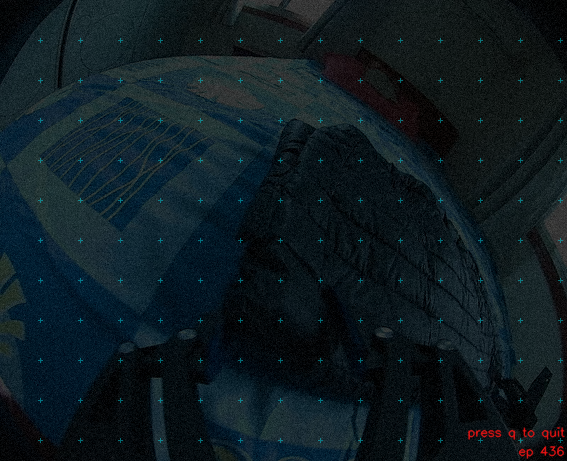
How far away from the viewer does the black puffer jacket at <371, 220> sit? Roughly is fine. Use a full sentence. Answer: In camera coordinates, the black puffer jacket at <371, 220> has a depth of 0.17 m.
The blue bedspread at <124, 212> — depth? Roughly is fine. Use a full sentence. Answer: The z-distance from the camera to the blue bedspread at <124, 212> is 0.12 m.
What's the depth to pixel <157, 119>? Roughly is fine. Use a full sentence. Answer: Pixel <157, 119> sits 0.19 m from the camera.
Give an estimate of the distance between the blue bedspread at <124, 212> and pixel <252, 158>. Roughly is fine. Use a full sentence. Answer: A straight line from the blue bedspread at <124, 212> to pixel <252, 158> would be 0.15 m long.
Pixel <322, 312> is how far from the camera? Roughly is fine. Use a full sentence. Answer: The photo places pixel <322, 312> at a depth of 0.11 m.
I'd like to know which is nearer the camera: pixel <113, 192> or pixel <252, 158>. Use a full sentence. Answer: Looking at pixel <113, 192> and pixel <252, 158>, the camera sits closer to pixel <113, 192>.
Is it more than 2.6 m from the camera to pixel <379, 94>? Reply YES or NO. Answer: NO
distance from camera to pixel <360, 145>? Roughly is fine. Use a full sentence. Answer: Seen from the camera, pixel <360, 145> lies at a depth of 0.25 m.
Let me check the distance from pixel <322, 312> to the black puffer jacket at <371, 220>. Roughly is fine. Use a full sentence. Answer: The direct distance between pixel <322, 312> and the black puffer jacket at <371, 220> works out to 0.10 m.
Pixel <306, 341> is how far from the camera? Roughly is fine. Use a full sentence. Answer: The distance from the camera to pixel <306, 341> comes out to 0.10 m.
